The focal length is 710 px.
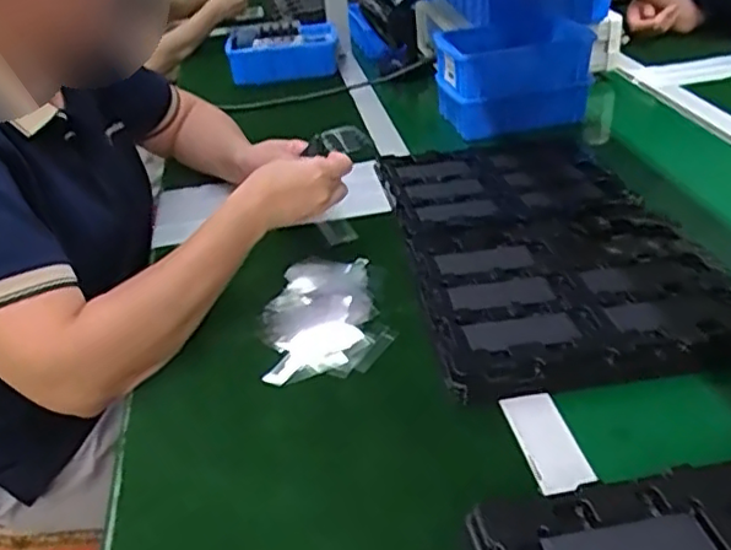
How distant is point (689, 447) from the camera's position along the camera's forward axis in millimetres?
529

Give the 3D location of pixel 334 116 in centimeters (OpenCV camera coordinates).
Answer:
(-5.2, -26.4, 117.3)

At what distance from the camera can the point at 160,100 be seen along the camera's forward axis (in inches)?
36.12

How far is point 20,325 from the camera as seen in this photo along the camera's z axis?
1.864ft

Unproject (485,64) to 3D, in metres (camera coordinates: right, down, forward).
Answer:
(0.162, -0.286, 0.959)

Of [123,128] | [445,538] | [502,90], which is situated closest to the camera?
[445,538]

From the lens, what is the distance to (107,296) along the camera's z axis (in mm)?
602

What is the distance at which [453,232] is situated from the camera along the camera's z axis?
0.742 meters

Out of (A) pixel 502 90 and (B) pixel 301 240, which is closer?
(B) pixel 301 240

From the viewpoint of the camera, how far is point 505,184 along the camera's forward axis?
0.864m

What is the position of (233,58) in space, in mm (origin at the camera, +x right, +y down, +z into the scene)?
(-240, -393, 1283)

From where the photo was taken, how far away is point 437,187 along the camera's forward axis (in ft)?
2.832

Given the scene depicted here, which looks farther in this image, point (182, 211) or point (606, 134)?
point (606, 134)

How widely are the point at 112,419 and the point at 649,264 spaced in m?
0.564

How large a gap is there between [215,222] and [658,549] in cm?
45.0

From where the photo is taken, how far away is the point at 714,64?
1.165 meters

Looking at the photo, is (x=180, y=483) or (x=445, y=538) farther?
(x=180, y=483)

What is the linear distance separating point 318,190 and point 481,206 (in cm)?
21.9

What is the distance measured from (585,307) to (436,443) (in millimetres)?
189

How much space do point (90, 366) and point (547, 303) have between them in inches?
15.44

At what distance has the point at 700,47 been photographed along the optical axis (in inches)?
49.21

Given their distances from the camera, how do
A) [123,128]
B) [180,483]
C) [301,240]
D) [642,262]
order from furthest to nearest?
1. [123,128]
2. [301,240]
3. [642,262]
4. [180,483]

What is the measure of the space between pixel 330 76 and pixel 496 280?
2.409 ft
